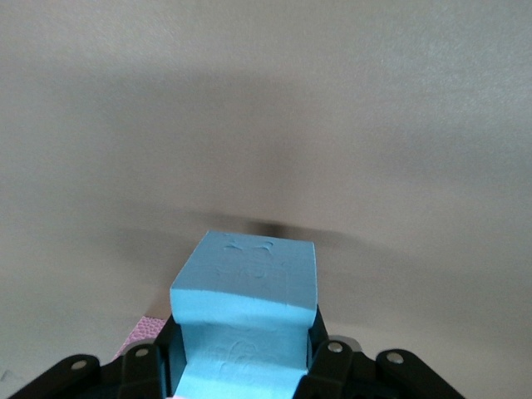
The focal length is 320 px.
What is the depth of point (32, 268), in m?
0.251
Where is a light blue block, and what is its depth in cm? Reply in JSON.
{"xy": [244, 291], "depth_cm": 12.8}
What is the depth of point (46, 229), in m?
0.237
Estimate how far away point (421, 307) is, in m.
0.218
